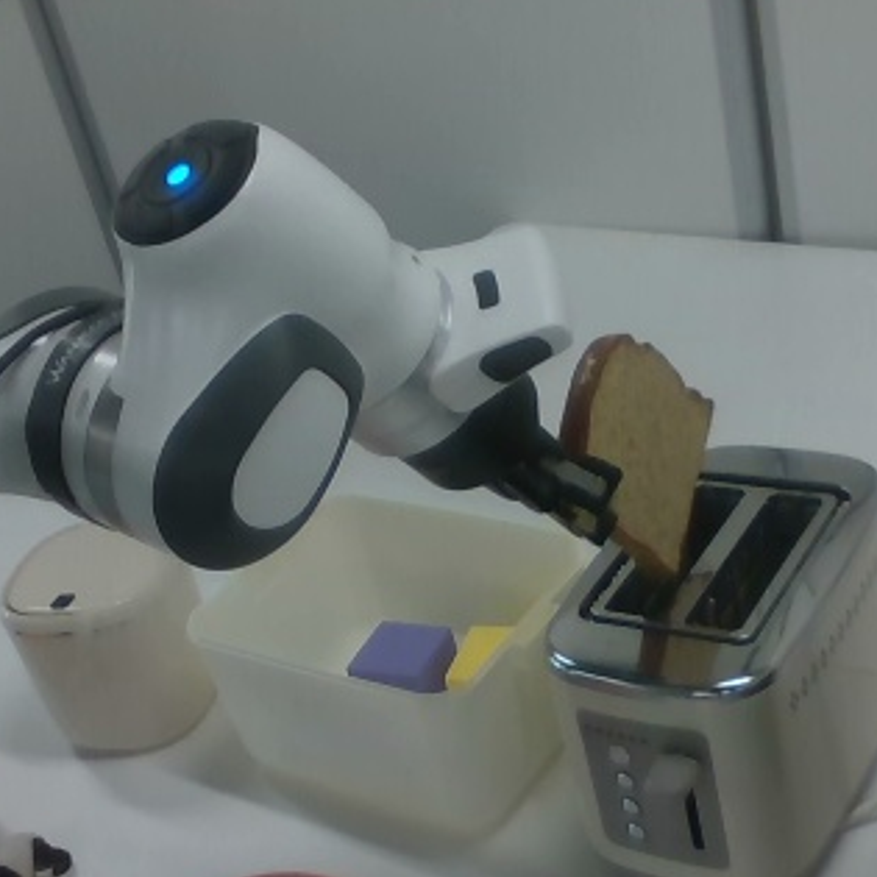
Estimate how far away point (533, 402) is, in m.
0.837
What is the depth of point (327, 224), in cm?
69.5
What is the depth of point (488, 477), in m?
0.837
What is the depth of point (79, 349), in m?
0.729
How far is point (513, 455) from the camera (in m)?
0.833
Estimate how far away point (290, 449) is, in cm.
69.7
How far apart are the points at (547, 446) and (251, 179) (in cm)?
23.9
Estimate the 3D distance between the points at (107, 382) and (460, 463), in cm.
19.0
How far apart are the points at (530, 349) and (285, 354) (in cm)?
12.9
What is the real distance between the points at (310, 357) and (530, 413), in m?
0.170
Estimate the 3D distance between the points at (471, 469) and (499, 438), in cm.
2.1
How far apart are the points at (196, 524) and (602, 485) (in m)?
0.242
